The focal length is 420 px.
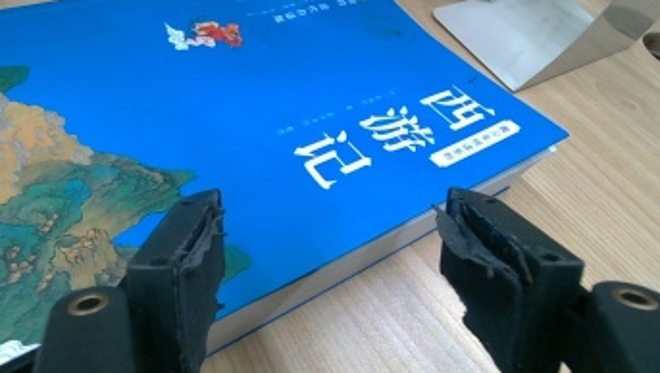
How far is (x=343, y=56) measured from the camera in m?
0.196

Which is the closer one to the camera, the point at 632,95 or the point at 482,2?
the point at 632,95

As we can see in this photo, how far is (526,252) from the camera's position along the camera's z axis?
0.250 feet

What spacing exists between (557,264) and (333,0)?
19.2 centimetres

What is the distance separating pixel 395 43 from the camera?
0.210 meters

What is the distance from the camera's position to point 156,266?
6.6 centimetres

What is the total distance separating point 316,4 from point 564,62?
6.32 inches

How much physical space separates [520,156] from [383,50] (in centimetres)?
8.1

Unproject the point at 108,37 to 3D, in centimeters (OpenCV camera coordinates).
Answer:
(-9.6, -6.5, 17.4)

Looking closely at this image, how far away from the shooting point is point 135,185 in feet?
0.444

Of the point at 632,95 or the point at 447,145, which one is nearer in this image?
the point at 447,145

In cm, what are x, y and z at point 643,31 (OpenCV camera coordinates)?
(22.3, -11.1, 31.5)

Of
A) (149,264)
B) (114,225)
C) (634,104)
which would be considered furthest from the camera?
(634,104)

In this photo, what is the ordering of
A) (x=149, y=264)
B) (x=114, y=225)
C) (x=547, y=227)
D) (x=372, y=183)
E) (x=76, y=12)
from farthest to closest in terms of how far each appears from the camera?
1. (x=547, y=227)
2. (x=76, y=12)
3. (x=372, y=183)
4. (x=114, y=225)
5. (x=149, y=264)

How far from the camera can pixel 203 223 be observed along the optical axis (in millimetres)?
85

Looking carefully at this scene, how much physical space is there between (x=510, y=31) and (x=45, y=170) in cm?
29.6

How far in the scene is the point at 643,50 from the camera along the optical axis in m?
0.328

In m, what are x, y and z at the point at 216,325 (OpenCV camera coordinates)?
(-0.033, 0.040, 0.117)

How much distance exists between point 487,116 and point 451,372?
0.105 metres

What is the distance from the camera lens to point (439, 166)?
0.531 feet

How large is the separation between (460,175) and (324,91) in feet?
0.217

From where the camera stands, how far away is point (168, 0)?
19.7 centimetres

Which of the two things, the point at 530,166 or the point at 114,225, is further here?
the point at 530,166
